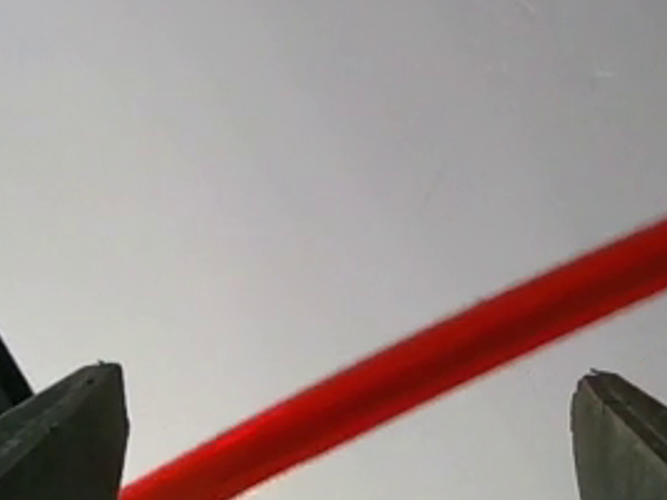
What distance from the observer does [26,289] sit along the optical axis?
105.0 cm

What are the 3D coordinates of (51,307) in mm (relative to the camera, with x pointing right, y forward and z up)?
(-299, 1045, -61)

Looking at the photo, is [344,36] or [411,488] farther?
[411,488]

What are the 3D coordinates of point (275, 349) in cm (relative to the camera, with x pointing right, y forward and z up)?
(-5.7, 96.9, -9.9)

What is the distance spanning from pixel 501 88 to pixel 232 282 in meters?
0.324

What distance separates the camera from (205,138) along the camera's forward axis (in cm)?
93.4

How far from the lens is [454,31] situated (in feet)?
2.736

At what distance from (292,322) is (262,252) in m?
0.074

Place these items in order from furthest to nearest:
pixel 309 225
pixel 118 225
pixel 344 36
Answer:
1. pixel 118 225
2. pixel 309 225
3. pixel 344 36

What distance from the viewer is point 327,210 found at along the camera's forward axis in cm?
91.2

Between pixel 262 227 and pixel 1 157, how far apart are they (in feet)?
0.965

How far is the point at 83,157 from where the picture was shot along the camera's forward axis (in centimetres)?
98.4

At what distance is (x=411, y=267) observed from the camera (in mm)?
900

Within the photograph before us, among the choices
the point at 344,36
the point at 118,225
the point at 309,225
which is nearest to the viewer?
the point at 344,36

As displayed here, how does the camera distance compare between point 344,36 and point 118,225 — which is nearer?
point 344,36

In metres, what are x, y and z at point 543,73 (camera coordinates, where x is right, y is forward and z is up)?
(0.177, 0.818, 0.148)

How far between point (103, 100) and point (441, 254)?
0.362 meters

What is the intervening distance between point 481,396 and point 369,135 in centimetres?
26.4

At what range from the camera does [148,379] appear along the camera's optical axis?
40.49 inches

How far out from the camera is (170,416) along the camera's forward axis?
103.2cm

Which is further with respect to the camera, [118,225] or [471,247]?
[118,225]

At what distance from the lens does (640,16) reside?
2.566 feet

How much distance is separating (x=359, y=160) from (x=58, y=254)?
34.8 cm
